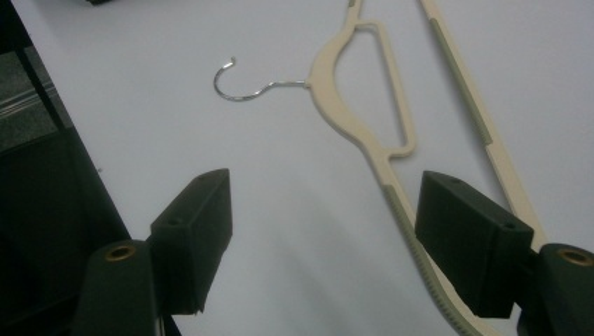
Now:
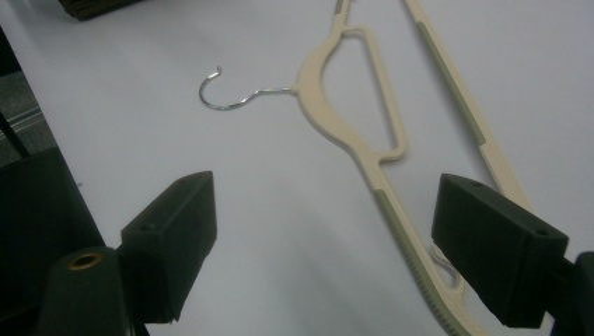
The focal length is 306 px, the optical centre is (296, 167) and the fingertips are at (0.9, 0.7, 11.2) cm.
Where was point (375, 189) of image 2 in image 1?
[384, 184]
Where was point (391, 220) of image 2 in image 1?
[399, 215]
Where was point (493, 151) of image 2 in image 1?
[499, 151]
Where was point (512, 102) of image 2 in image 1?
[519, 103]
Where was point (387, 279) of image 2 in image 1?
[393, 271]
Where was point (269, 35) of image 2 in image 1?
[283, 26]
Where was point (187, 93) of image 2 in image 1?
[200, 82]
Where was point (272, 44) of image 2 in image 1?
[285, 35]
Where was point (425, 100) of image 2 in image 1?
[435, 98]
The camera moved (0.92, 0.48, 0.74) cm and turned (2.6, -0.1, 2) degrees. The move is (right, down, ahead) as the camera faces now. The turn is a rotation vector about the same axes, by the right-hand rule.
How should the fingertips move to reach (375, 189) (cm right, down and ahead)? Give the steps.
Same point in image 1: (384, 184)
Lens distortion: small
Corrected for the turn = (384, 184) rotated by (-2.6, 0.1, -2) degrees = (386, 195)
Shift in x = 386 − 375 = 11 px
Pixels from centre = 386 − 296 = 90 px
Depth = (focal length × move right − pixels from centre × move ahead) / shift = (306 × 0.92 − 90 × 0.74) / 11 = (281.52 − 66.6) / 11 = 214.92 / 11 = 19.5 cm
Right of the camera = (x − centre x) × depth / focal length = (375 − 296) × 19.5 / 306 = 5.0 cm
Down from the camera = (y − centre y) × depth / focal length = (189 − 167) × 19.5 / 306 = 1.4 cm
Offset = (right, down, depth) − fingertips = (5.0, 1.4, 19.5) − (0.9, 0.7, 11.2) = (4.1, 0.7, 8.3) cm
Between the fingers? no
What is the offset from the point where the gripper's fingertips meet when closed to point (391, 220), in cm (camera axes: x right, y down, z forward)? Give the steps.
Same point in image 1: (399, 215)
Lens distortion: small
Corrected for the turn = (399, 215) rotated by (-2.6, 0.1, -2) degrees = (402, 226)
Shift in x = 402 − 391 = 11 px
Pixels from centre = 402 − 296 = 106 px
Depth = (focal length × move right − pixels from centre × move ahead) / shift = (306 × 0.92 − 106 × 0.74) / 11 = (281.52 − 78.44) / 11 = 203.08 / 11 = 18.5 cm
Right of the camera = (x − centre x) × depth / focal length = (391 − 296) × 18.5 / 306 = 5.7 cm
Down from the camera = (y − centre y) × depth / focal length = (220 − 167) × 18.5 / 306 = 3.2 cm
Offset = (right, down, depth) − fingertips = (5.7, 3.2, 18.5) − (0.9, 0.7, 11.2) = (4.8, 2.5, 7.3) cm
Between the fingers? no
